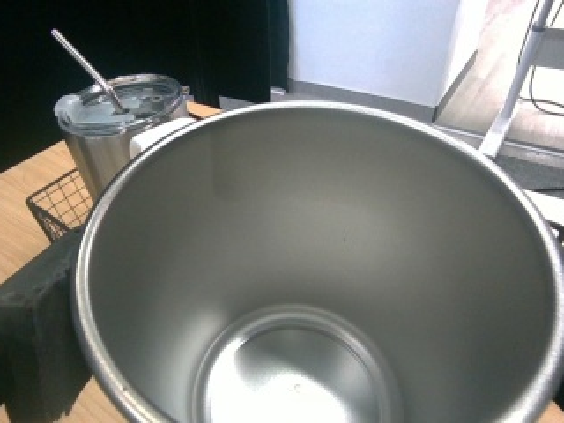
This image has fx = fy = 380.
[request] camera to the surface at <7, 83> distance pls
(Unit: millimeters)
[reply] About 863mm.
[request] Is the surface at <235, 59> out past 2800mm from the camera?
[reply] No.
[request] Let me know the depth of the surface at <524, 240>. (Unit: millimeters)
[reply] About 73mm.
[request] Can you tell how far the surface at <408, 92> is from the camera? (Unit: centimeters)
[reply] About 186cm.
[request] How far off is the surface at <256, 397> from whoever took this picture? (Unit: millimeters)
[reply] About 100mm.
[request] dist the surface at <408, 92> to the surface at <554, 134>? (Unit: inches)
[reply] About 25in.
